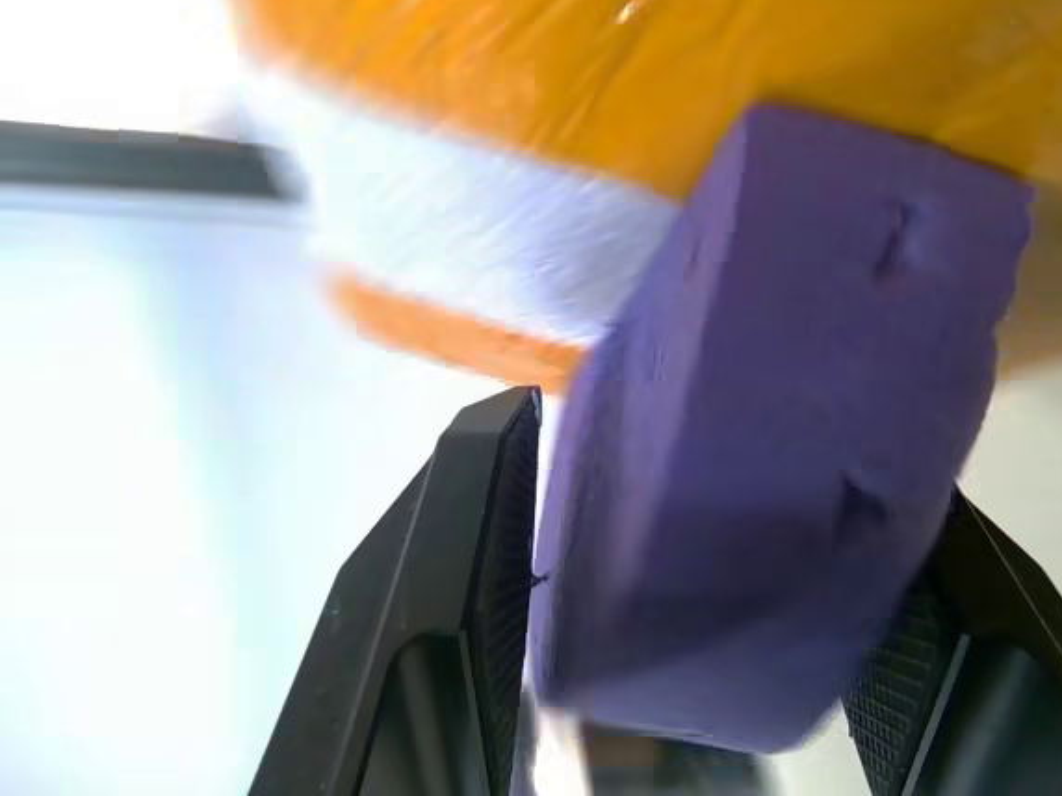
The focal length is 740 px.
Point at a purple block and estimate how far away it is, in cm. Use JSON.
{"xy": [773, 420], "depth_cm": 6.2}
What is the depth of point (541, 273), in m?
0.090
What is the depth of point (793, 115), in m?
0.061
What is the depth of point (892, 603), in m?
0.069
